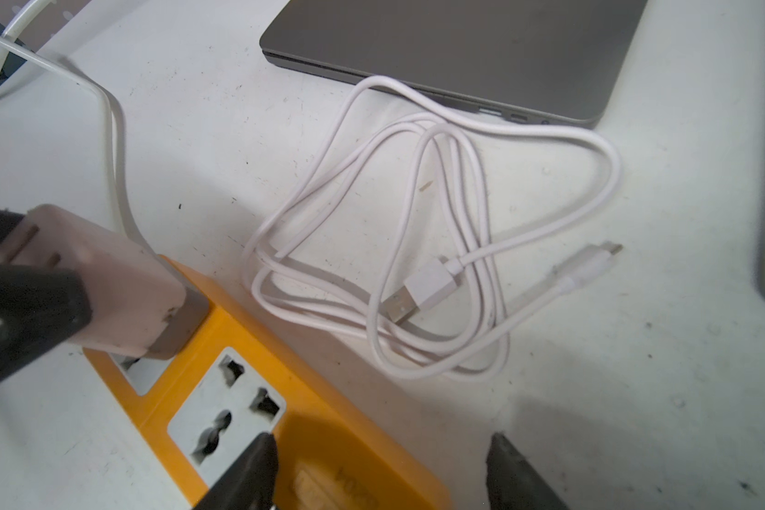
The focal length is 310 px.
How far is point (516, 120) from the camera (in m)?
0.155
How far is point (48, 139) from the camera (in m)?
0.238
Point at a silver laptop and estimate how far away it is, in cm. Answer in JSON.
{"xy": [519, 60], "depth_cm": 15.8}
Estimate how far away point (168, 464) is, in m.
0.103
